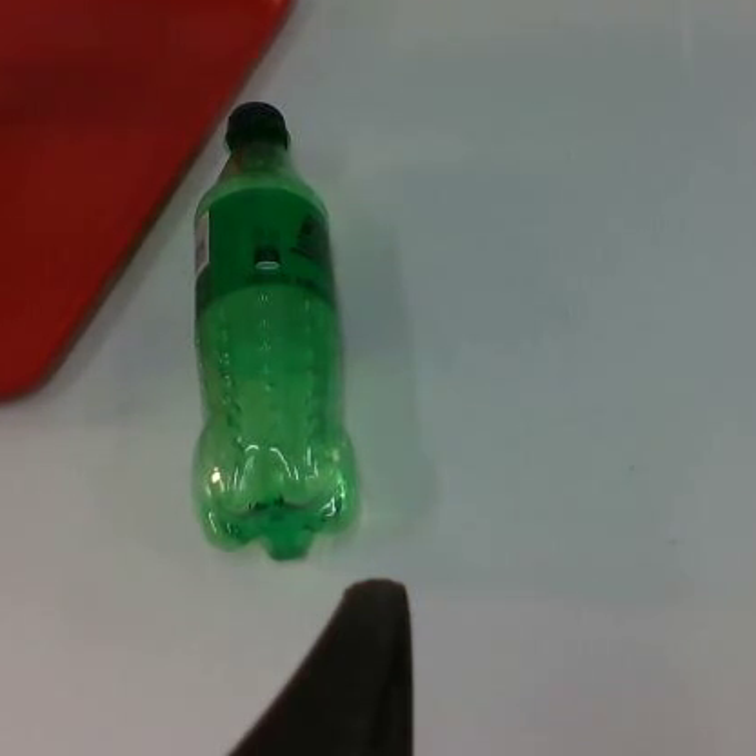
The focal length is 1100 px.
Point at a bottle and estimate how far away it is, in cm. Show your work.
Pixel: (273, 455)
Endpoints: (197, 331), (338, 331)
Span in the image = 338 − 197 = 141 px
Physical span ≈ 5.7 cm
Depth = focal length × physical span ÷ span in the image = 1100 × 5.7 ÷ 141 = 44.5 cm
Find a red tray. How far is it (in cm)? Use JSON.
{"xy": [117, 20], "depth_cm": 66.8}
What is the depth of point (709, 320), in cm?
51.1
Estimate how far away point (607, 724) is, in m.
0.391
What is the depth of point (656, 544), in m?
0.436
